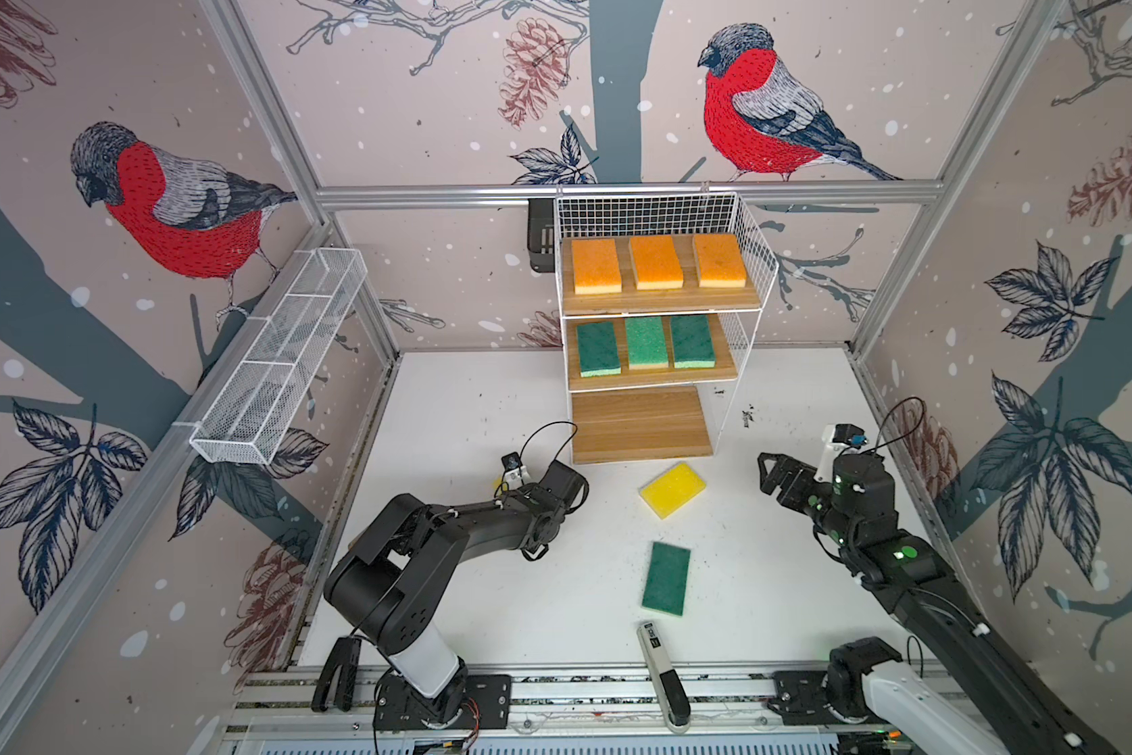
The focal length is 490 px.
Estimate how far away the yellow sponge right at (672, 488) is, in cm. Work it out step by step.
Physical span ~ 12.1 cm
Edges: (651, 509), (692, 468)
Apparent span = sqrt((692 - 651)**2 + (509 - 468)**2) = 58 px
Distance = focal length * physical span / apparent span = 490 * 12.1 / 58 = 102.2 cm
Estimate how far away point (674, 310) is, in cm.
71.9
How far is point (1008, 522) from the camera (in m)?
0.809
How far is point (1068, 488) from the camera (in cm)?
69.6
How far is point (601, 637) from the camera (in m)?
0.808
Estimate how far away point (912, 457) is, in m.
1.073
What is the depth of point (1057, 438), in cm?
71.3
